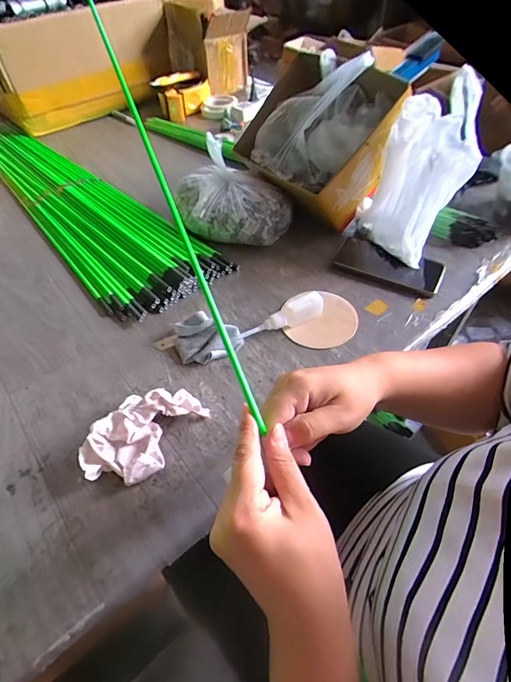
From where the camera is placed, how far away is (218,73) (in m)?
0.94

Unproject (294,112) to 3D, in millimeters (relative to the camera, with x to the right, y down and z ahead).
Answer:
(60, -352, 566)

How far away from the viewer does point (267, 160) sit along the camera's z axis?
611 millimetres

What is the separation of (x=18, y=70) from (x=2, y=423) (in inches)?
33.92

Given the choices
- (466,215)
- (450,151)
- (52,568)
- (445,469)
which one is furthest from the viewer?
(466,215)

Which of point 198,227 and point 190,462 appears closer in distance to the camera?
point 190,462

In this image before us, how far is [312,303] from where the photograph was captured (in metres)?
0.49

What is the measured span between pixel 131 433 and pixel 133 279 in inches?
10.20

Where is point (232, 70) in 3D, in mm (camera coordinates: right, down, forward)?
(-58, -689, 936)

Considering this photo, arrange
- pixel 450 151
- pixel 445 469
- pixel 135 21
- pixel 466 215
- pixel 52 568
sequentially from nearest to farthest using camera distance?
pixel 445 469
pixel 52 568
pixel 450 151
pixel 466 215
pixel 135 21

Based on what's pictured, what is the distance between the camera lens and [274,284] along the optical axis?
56.5 cm

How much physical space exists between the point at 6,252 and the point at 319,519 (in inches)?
26.95

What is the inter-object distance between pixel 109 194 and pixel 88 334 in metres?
0.33

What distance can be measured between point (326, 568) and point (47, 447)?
0.34 metres

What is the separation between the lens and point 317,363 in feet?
1.54

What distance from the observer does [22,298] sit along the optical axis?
22.51 inches

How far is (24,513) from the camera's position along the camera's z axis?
370 millimetres

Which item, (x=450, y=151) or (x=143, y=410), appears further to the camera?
(x=450, y=151)

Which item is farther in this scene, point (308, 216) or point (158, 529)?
point (308, 216)

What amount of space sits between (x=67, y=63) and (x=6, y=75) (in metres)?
0.13

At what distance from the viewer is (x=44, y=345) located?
1.683 ft

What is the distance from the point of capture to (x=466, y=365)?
34.9cm

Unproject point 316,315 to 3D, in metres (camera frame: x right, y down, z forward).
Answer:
(0.083, -0.035, 0.497)
